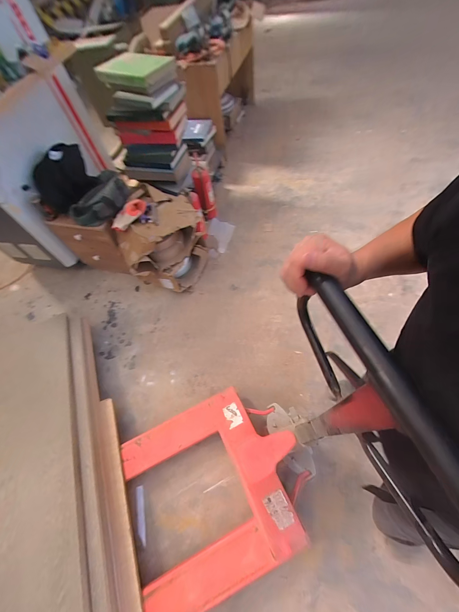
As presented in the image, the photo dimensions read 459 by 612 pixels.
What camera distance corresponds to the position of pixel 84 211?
1308mm

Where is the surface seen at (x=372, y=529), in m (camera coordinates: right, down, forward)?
(0.598, 0.935, 1.046)

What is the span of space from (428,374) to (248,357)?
122.9 centimetres

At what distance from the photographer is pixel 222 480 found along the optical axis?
47.37 inches

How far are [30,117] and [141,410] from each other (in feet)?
5.057

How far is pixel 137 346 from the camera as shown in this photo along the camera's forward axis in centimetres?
158.0

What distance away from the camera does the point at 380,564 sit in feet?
3.293

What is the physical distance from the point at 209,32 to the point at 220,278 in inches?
54.04

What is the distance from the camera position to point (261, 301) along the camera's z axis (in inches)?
65.11

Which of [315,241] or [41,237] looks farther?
[41,237]

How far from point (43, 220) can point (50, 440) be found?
1.148 metres

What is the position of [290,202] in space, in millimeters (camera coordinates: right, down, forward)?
(507, -865, 2076)

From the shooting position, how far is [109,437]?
1.198m

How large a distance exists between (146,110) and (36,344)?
4.547 feet

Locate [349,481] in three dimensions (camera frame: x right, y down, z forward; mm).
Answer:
(545, 800, 1137)

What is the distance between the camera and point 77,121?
1.452 m

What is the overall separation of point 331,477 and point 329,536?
0.210m

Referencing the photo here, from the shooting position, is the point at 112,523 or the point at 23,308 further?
the point at 23,308

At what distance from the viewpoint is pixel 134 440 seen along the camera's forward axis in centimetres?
122.9

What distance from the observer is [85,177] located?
4.469 feet

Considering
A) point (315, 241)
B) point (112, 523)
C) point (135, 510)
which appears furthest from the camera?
point (135, 510)

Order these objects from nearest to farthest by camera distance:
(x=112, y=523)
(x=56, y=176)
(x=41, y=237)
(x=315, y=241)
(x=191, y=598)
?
(x=315, y=241)
(x=191, y=598)
(x=112, y=523)
(x=56, y=176)
(x=41, y=237)

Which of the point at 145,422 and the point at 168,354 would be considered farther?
the point at 168,354
